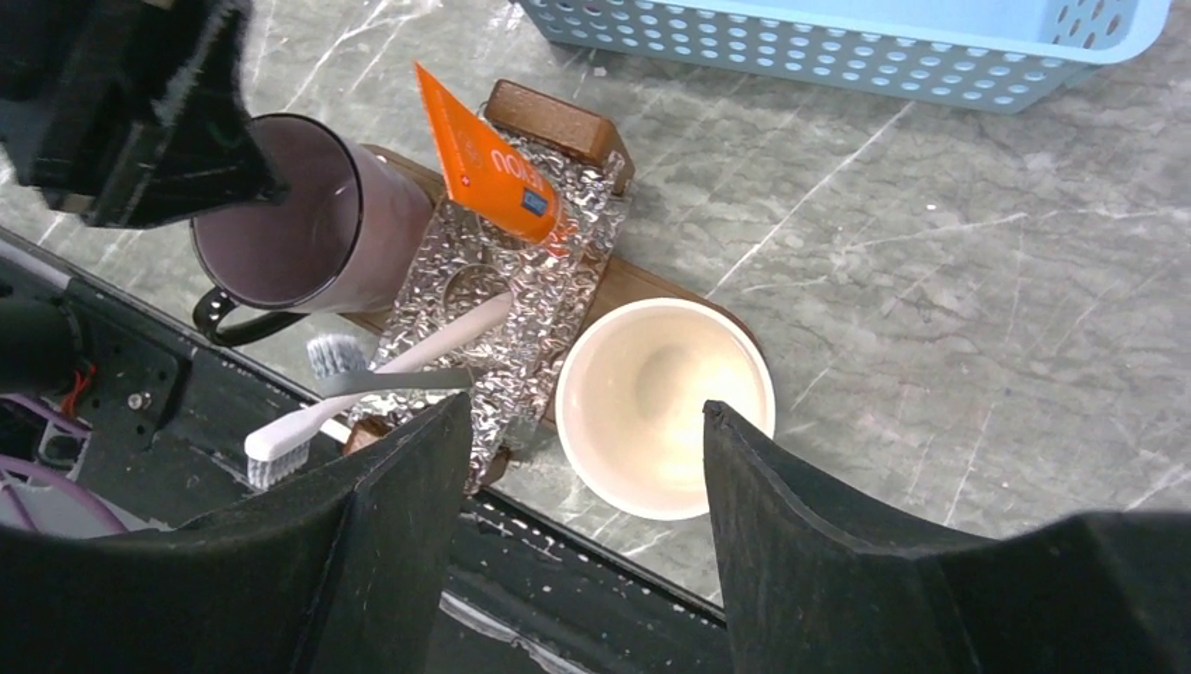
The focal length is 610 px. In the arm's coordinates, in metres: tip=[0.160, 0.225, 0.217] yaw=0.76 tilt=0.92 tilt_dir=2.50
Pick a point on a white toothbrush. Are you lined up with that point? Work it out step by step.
White toothbrush: pixel (270, 443)
Spot straight below the gripper: (643, 389)
Offset right in the picture ≈ -0.092 m
Offset up in the picture ≈ -0.012 m
Picture right, in the arm's axes = (cos(yaw), sin(yaw)) = (cos(0.76), sin(0.76)) = (0.725, 0.689)
Picture up, in the arm's axes = (-sin(yaw), cos(yaw)) = (-0.689, 0.725)
Move = offset right × picture right + offset up × picture up = -0.092 × (0.725, 0.689) + (-0.012) × (-0.689, 0.725) = (-0.058, -0.072) m
Target = tip + move = (0.160, 0.225) + (-0.058, -0.072) = (0.102, 0.153) m
Distance to move = √((-0.058)² + (-0.072)²) = 0.092 m
Lined up (within 0.02 m)? 0.092 ≥ 0.02, so no
